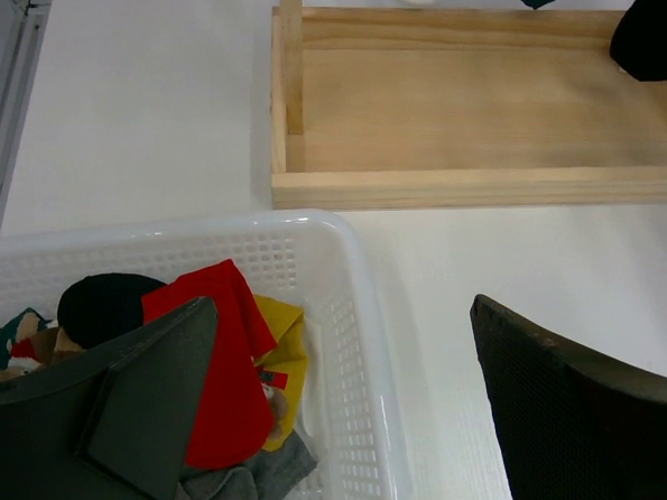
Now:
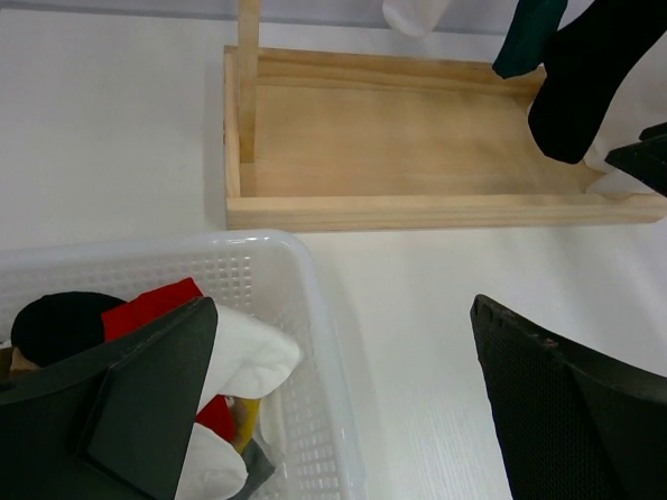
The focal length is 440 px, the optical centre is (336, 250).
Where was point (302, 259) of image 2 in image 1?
[348, 243]
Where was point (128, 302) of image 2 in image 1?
[167, 284]
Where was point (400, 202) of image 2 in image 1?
[463, 177]
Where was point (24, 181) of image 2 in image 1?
[75, 157]
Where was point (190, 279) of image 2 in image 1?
[229, 261]
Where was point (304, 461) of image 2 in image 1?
[347, 460]
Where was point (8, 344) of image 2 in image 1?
[55, 324]
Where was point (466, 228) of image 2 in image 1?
[540, 205]
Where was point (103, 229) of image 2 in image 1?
[150, 206]
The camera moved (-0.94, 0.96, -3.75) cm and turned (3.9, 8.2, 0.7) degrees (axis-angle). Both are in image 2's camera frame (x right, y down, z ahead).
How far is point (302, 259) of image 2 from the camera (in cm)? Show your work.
Match in image 1: (348, 243)
Lens distortion: small
Corrected for the turn = (348, 243) rotated by (-3.9, -8.2, -0.7) degrees = (285, 273)
Parallax in x = 285 - 302 = -17 px
Pixels from centre = 285 - 336 = -51 px
Depth = (focal length * move right - pixels from centre * move ahead) / parallax = (440 * (-0.94) - (-51) * (-3.75)) / (-17) = (-413.6 - 191.25) / (-17) = -604.85 / (-17) = 35.6 cm
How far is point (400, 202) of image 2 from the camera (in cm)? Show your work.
Match in image 1: (463, 177)
Lens distortion: small
Corrected for the turn = (463, 177) rotated by (-3.9, -8.2, -0.7) degrees = (396, 208)
Parallax in y = 208 - 202 = 6 px, too small to triangulate
Depth by eye ~ 47.2 cm
